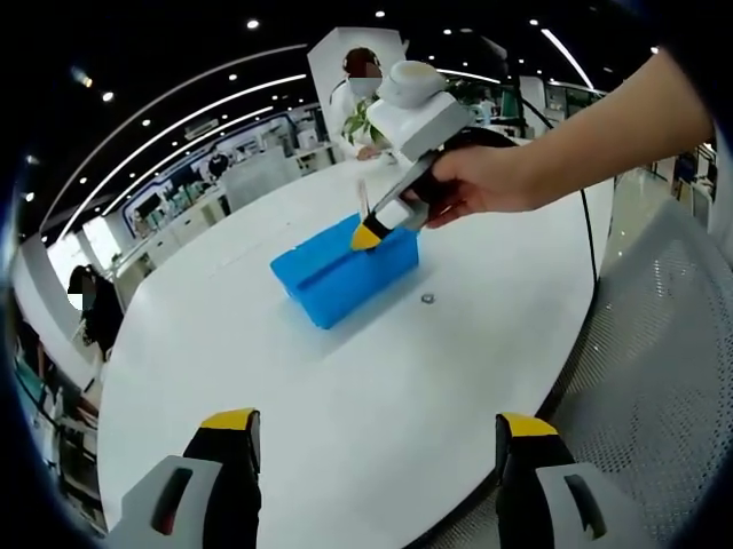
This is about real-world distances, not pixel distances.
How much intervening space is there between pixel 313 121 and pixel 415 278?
5259 mm

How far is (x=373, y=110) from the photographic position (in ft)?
0.496

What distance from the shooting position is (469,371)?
19.4 cm

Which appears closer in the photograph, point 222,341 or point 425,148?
point 425,148

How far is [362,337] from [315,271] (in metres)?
0.144

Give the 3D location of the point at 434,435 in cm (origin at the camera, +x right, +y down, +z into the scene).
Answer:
(4.2, 10.7, 16.0)

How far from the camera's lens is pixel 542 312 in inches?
8.54

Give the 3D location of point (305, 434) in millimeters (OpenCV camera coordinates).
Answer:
(-65, 121, 178)

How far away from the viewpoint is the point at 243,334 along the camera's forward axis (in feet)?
0.951

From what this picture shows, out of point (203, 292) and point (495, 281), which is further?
point (203, 292)

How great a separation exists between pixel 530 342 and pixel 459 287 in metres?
0.106

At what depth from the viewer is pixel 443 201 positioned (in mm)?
219

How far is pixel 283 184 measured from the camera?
150.1cm

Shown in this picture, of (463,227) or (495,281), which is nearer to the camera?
(495,281)

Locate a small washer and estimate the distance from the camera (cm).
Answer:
(426, 299), 26.9 cm

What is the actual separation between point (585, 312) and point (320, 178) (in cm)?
94.2

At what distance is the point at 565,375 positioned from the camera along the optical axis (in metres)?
0.161

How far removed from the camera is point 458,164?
0.160 meters
